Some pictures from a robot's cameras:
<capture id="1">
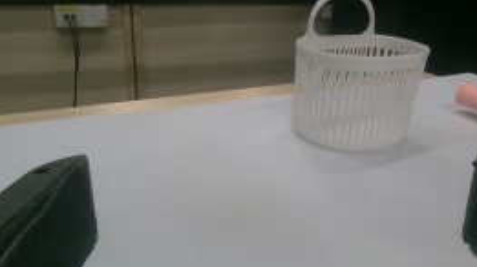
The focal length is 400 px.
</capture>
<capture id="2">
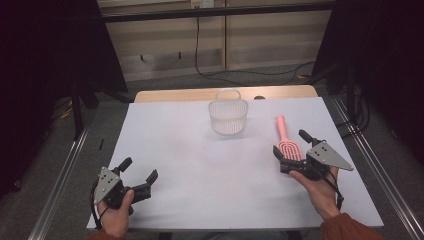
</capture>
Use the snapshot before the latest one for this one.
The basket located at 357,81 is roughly 12 centimetres across.
